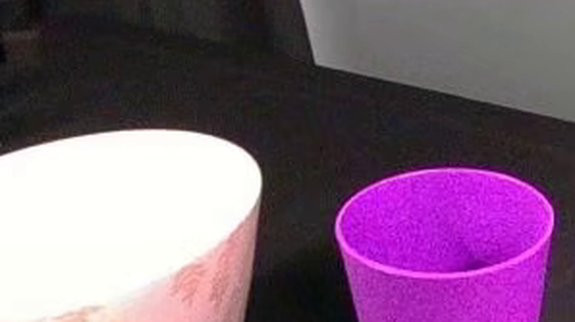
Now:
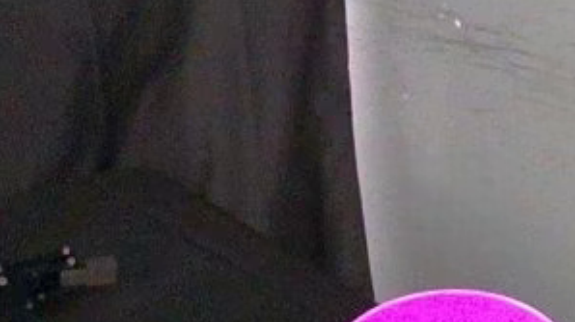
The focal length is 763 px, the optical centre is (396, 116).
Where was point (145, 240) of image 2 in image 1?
[76, 55]
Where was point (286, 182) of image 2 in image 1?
[228, 26]
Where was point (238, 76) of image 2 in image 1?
out of view
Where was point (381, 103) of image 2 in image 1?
out of view
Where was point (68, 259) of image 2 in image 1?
out of view
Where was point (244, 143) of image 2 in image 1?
out of view
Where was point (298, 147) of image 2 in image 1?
out of view
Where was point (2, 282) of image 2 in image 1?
out of view
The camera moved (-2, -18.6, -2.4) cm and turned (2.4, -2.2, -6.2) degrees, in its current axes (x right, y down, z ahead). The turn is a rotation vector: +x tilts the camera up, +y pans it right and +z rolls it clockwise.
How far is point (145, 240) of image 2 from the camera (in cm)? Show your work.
Same point in image 1: (76, 55)
Lens distortion: small
Without the rotation = (76, 55) rotated by (-2.4, 2.2, 6.2) degrees = (117, 56)
Parallax in y = 56 − 240 = -184 px
Pixels from centre = 56 − 116 = -60 px
Depth = (focal length × move down − pixels from centre × move ahead) / parallax = (763 × (-18.6) − (-60) × (-2.4)) / (-184) = (-14191.8 − 144) / (-184) = -14335.8 / (-184) = 77.9 cm
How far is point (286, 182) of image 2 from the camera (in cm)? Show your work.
Same point in image 1: (228, 26)
Lens distortion: small
Without the rotation = (228, 26) rotated by (-2.4, 2.2, 6.2) degrees = (268, 43)
Parallax in y = 43 − 182 = -139 px
Pixels from centre = 43 − 116 = -73 px
Depth = (focal length × move down − pixels from centre × move ahead) / parallax = (763 × (-18.6) − (-73) × (-2.4)) / (-139) = (-14191.8 − 175.2) / (-139) = -14367 / (-139) = 103.4 cm
